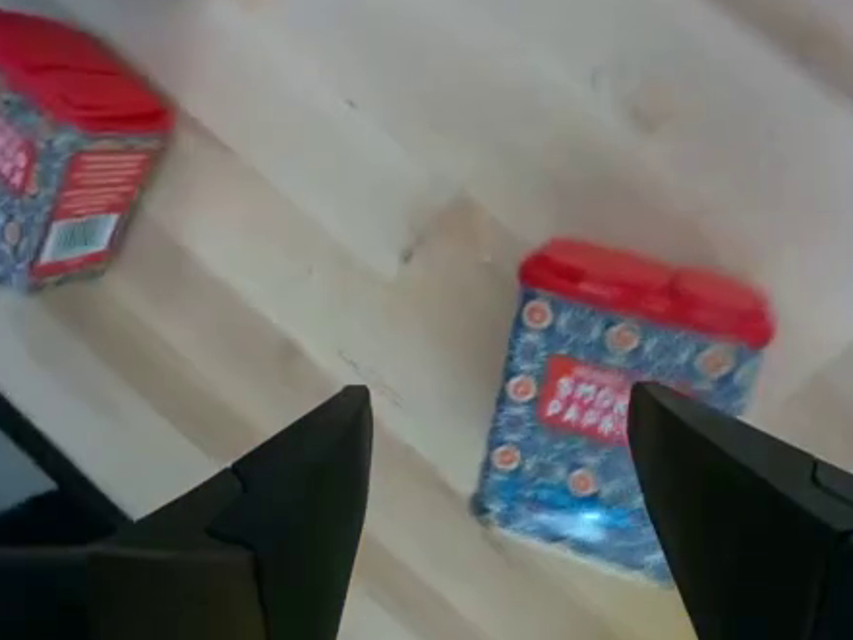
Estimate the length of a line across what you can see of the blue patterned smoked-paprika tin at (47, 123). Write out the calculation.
Physical size: about 9.9 cm
Edges: (6, 286), (71, 29)
Size in the image = sqrt((71 - 6)^2 + (286 - 29)^2) = 265 px
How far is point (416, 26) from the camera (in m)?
0.20
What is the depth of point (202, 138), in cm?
24.0
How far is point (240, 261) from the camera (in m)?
0.25
